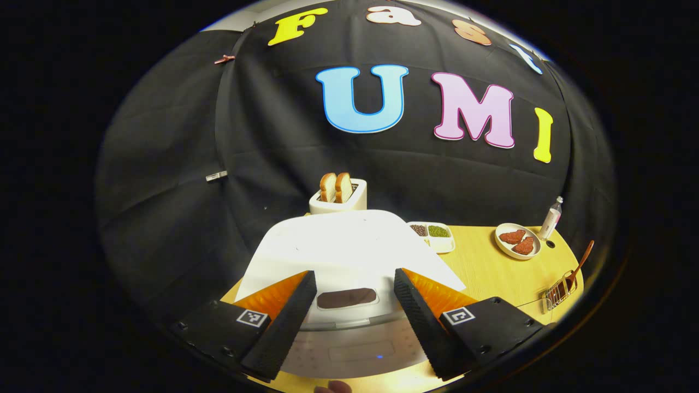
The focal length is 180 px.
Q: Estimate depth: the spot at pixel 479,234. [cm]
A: 50.3 cm from the camera.
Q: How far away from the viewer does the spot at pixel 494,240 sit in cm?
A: 44.7 cm or so.
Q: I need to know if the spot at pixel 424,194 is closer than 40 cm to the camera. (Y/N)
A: N
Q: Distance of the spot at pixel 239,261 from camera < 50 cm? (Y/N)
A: N
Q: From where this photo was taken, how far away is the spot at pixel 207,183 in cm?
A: Around 58.7 cm.
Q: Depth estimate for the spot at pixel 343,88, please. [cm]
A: It's roughly 48.4 cm from the lens.
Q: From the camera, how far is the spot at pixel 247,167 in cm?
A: The spot at pixel 247,167 sits about 68.5 cm away.
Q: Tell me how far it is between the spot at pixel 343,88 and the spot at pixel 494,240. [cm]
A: About 80.3 cm, straight-line.
